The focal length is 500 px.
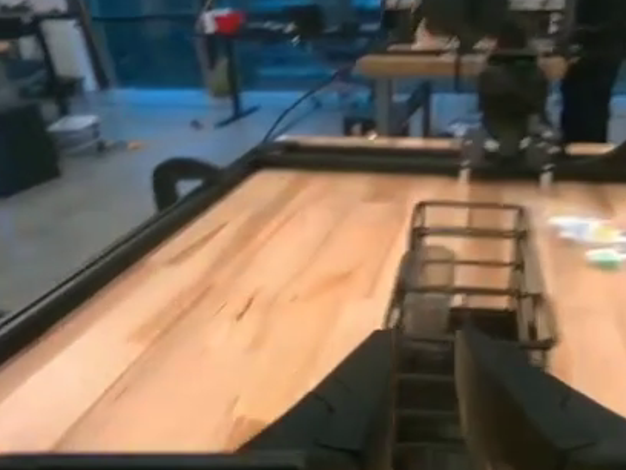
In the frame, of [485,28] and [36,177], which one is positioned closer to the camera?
[485,28]

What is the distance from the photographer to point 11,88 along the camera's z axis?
3.950 meters

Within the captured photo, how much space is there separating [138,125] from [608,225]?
474.3 cm

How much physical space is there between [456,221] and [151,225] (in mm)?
337

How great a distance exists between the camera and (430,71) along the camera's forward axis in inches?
73.73

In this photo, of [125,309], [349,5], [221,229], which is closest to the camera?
[125,309]

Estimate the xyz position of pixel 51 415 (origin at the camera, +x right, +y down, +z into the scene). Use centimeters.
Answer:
(-16.6, 11.6, 33.9)

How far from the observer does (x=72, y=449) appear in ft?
1.018

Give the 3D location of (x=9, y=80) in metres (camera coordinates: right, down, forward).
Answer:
(-2.173, -1.113, 3.971)

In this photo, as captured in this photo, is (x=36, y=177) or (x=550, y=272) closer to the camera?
(x=550, y=272)

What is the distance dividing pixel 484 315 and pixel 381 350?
0.300 meters

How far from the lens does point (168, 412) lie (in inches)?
12.94

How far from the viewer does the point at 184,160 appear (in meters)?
0.679

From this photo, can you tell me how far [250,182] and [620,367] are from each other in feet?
1.749

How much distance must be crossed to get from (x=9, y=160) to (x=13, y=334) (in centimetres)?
358.0

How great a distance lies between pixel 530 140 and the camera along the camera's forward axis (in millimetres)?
641

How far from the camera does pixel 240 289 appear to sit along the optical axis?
1.507 feet

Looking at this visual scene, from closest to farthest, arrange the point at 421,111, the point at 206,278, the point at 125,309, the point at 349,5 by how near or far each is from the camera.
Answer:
the point at 125,309 < the point at 206,278 < the point at 421,111 < the point at 349,5

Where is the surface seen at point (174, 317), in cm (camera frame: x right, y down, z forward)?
(-11.4, 6.9, 43.0)

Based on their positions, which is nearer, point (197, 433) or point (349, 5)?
point (197, 433)

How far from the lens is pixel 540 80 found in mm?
588

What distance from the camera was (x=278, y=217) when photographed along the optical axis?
0.604 m

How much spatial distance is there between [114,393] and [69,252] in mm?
2526
